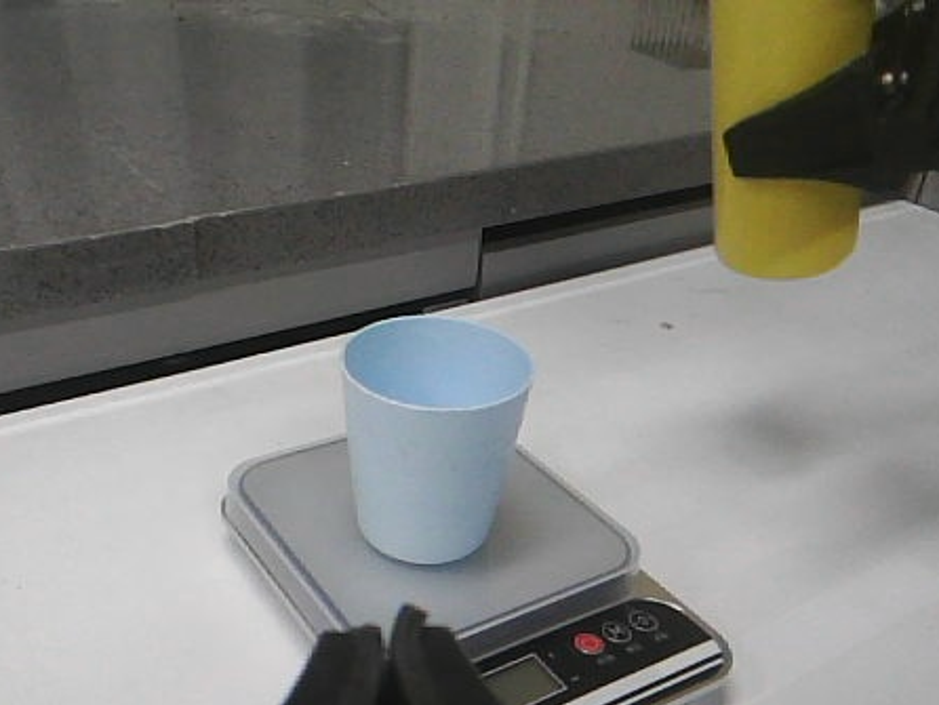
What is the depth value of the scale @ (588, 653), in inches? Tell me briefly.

The estimated depth of the scale @ (588, 653) from the camera is 16.2 in.

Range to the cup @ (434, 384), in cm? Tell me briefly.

From the viewpoint of this photo, the cup @ (434, 384) is 44.4 cm away.

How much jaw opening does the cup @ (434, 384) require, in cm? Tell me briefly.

Side to side, the width of the cup @ (434, 384) is about 6.4 cm.

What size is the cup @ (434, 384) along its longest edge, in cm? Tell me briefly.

The estimated length of the cup @ (434, 384) is 10.3 cm.

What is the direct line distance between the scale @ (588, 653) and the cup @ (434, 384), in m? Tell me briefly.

Measured in 3D, the distance from the scale @ (588, 653) to the cup @ (434, 384) is 0.129 m.

